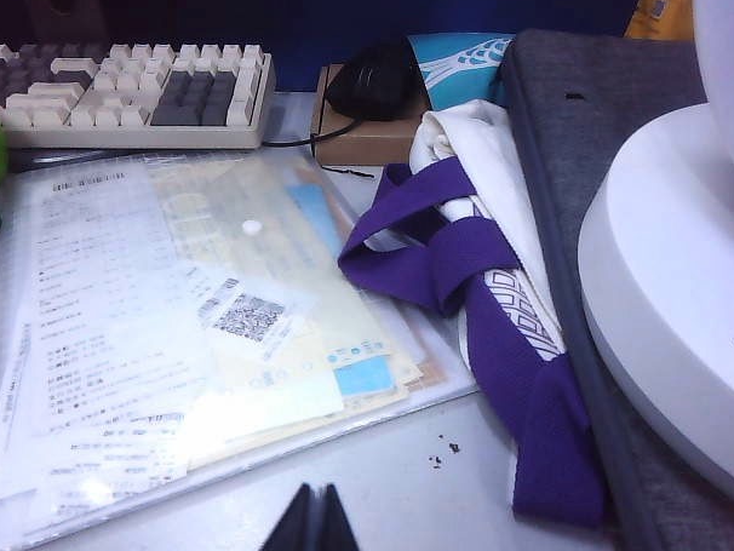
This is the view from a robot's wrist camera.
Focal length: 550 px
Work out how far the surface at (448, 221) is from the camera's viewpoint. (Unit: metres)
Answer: 0.301 metres
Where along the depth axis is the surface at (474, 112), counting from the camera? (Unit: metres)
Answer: 0.370 metres
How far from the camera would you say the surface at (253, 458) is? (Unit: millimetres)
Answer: 232 millimetres
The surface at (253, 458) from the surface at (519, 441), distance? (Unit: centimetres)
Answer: 11.2 centimetres
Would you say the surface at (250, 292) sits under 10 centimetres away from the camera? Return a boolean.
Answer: false
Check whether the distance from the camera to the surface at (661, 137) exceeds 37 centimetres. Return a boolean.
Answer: false
